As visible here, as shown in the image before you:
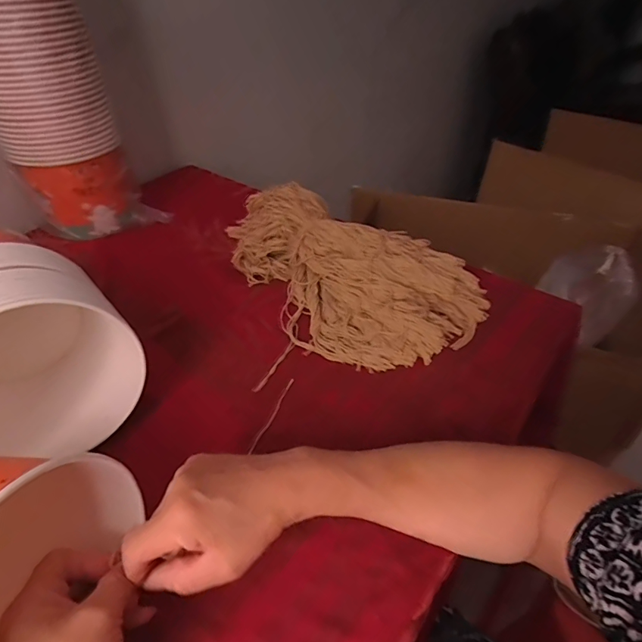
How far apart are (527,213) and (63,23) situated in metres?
0.96

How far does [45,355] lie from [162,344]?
12.0 cm

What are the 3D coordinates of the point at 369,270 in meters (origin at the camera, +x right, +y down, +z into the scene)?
(0.062, -0.065, 0.562)

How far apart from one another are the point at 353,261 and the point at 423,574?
36.2 cm

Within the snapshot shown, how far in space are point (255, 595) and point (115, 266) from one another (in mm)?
511

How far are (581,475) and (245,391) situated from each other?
31.4cm

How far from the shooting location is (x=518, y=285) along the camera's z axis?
0.59 m

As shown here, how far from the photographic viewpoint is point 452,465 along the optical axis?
1.109ft

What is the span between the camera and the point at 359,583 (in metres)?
0.33

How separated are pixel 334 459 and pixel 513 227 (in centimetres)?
99.3

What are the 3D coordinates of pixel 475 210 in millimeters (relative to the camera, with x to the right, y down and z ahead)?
(389, -279, 1093)

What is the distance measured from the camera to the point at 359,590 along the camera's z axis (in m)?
0.33

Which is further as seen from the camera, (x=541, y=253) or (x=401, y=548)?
(x=541, y=253)

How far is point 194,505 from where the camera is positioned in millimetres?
276

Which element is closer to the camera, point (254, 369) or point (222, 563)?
point (222, 563)

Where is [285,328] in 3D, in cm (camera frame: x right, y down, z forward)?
(-4.5, 0.9, 54.7)

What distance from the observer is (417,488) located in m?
0.32

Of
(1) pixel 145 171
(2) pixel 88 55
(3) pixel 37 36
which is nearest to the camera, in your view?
(3) pixel 37 36

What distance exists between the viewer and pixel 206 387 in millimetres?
477

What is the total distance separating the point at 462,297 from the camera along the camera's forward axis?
21.73 inches

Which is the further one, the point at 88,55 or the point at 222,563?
the point at 88,55

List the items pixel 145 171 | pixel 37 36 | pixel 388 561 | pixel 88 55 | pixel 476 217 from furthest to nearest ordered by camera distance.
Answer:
pixel 476 217 → pixel 145 171 → pixel 88 55 → pixel 37 36 → pixel 388 561

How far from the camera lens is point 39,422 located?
0.40 m
